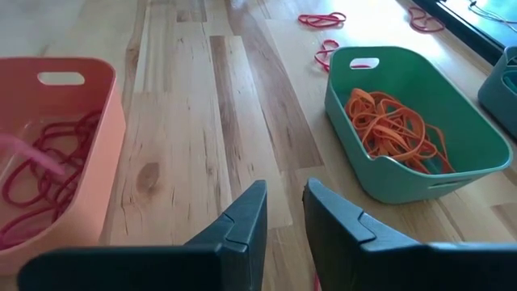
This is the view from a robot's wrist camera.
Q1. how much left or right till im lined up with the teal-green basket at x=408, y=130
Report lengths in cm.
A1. About 12 cm right.

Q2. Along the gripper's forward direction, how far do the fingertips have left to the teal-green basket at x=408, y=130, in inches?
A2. I'd say 5 in.

